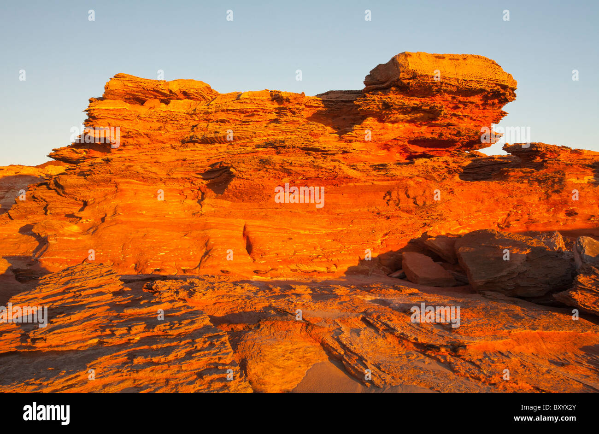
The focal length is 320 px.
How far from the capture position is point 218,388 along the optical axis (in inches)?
160

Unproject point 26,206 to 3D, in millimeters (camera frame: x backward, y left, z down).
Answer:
(-16016, 13589, -515)

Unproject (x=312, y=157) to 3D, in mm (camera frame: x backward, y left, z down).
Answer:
(-15102, -594, -2774)

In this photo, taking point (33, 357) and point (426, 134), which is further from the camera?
point (426, 134)

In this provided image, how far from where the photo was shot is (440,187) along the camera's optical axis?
15773mm

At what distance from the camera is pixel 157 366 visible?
173 inches

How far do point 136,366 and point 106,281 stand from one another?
13.5 feet

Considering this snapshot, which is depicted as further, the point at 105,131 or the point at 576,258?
the point at 105,131

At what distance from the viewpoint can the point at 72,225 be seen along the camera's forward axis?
13.6m

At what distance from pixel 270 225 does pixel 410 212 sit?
672 cm

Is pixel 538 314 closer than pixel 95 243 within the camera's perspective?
Yes

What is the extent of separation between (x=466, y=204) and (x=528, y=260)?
6410mm

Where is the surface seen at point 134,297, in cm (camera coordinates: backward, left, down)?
(-710, 363, 177)

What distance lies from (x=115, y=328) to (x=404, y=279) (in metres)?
10.8

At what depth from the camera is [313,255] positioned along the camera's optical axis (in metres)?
14.0

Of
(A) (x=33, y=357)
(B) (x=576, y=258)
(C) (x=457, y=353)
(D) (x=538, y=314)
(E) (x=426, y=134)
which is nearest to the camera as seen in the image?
(A) (x=33, y=357)

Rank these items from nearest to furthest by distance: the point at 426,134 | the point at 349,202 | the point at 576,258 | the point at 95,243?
1. the point at 576,258
2. the point at 95,243
3. the point at 349,202
4. the point at 426,134

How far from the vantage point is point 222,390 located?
159 inches

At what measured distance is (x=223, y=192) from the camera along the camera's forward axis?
15359mm

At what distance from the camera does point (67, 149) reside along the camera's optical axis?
739 inches

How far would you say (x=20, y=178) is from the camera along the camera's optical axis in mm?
30297

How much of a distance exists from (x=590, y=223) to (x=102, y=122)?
2447 cm

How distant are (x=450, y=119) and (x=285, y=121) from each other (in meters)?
9.30
